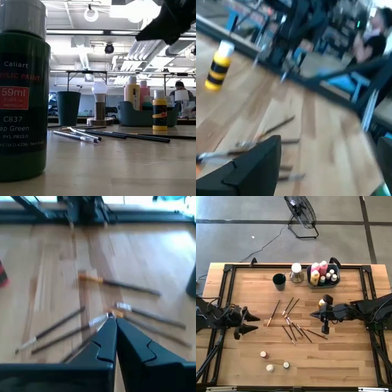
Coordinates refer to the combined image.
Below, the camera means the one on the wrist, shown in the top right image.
Depth reading at the yellow bottle at x=219, y=64?
(A) 16.1 in
(B) 6.9 in
(C) 24.6 in
(D) 10.5 in
A
What is the maximum extent of the yellow bottle at x=219, y=64?
(A) 17.8 in
(B) 8.6 in
(C) 4.2 in
(D) 36.6 in
C
